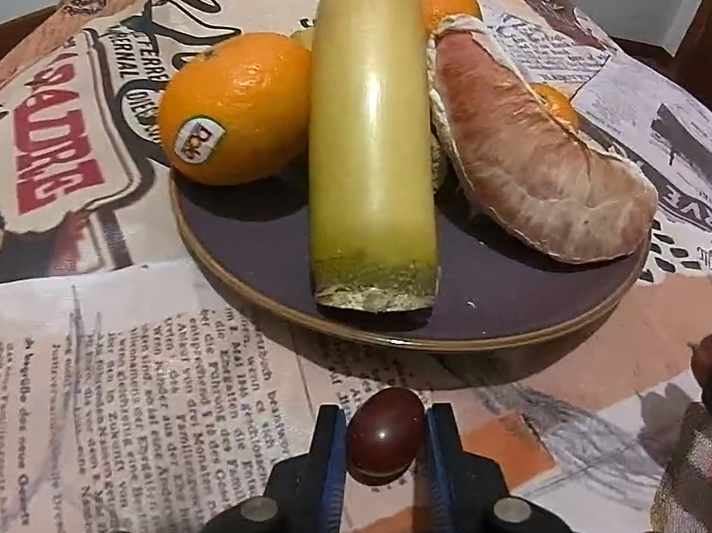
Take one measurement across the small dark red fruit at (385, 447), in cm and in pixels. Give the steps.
Real span ≈ 2.6 cm
Opposite edges: (385, 388), (385, 485)
Span in the image = 485 - 388 = 97 px
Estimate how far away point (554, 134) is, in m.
0.14
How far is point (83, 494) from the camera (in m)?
0.10
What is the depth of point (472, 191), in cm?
16.1
